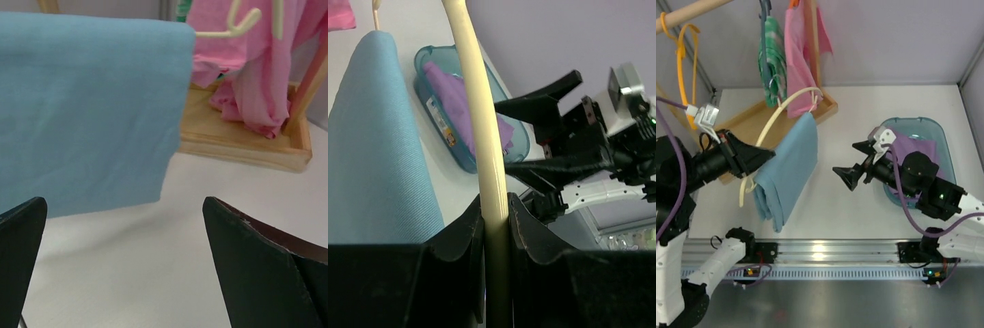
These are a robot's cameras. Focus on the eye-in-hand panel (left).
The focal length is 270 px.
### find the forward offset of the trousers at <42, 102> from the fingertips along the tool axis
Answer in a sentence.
It's 10.6 cm.

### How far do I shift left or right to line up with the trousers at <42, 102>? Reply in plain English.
7.1 cm to the left to line up with the trousers at <42, 102>.

